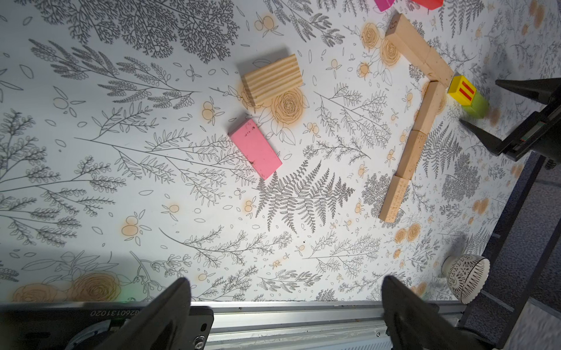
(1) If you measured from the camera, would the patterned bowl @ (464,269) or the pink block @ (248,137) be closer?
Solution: pink block
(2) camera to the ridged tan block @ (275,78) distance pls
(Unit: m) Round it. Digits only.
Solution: 0.20
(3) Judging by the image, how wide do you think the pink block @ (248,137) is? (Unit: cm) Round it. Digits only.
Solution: 3
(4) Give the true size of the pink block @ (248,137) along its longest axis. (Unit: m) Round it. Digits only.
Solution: 0.06
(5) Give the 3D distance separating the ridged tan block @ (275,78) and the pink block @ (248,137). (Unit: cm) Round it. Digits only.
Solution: 6
